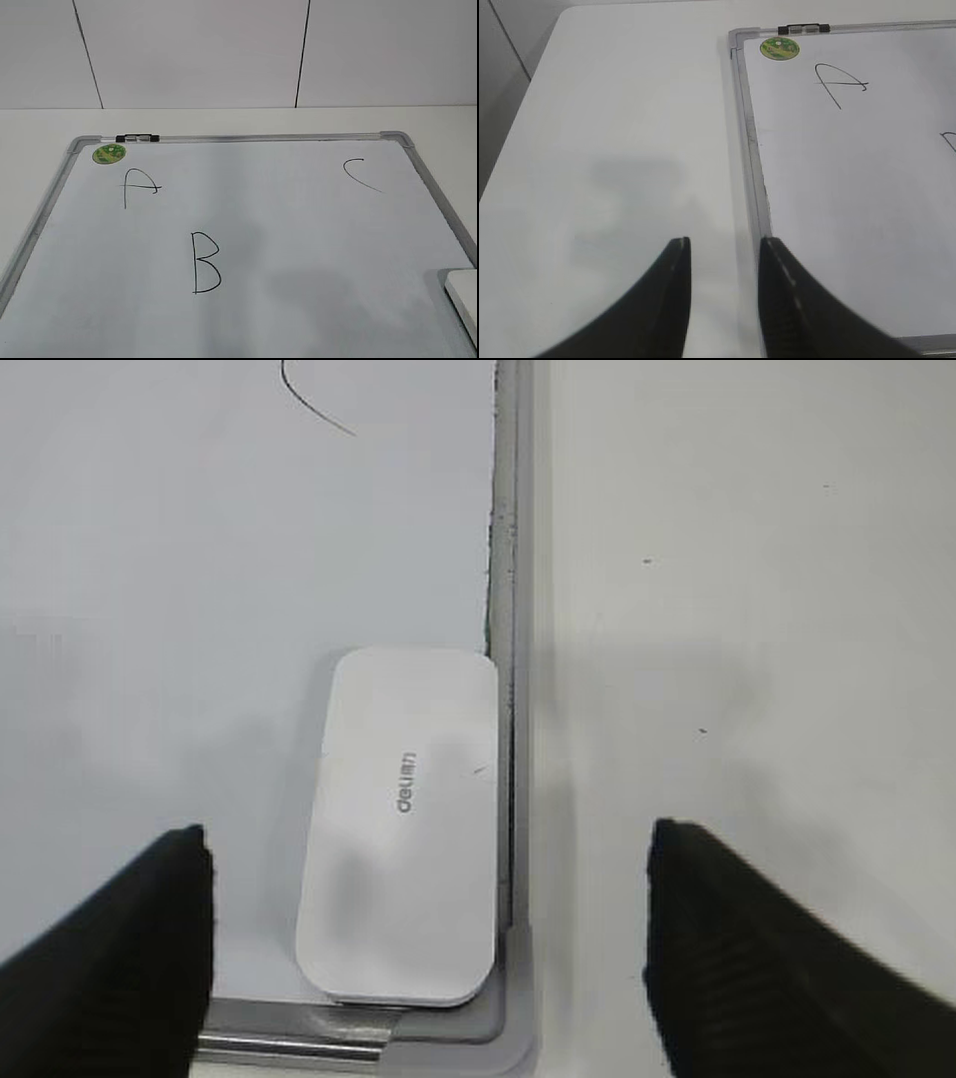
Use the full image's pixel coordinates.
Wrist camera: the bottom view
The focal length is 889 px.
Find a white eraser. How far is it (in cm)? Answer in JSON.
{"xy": [400, 822], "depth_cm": 29.1}
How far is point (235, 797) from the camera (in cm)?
33.2
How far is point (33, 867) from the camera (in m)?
0.315
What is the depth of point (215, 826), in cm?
32.5
